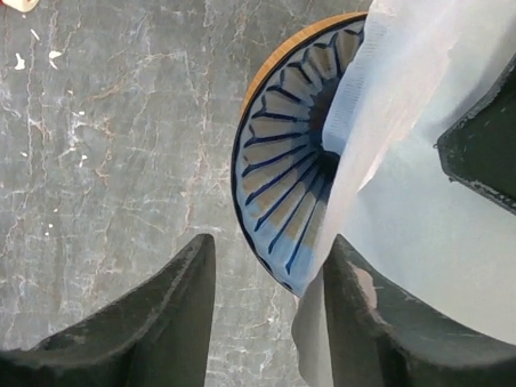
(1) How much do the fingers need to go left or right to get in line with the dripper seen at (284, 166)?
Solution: 6 mm to the right
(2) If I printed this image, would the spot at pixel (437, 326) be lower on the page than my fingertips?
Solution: yes
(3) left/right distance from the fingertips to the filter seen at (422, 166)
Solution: 48 mm to the right
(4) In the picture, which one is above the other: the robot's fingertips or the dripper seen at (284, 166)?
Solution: the dripper seen at (284, 166)
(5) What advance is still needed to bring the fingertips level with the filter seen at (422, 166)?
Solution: 19 mm
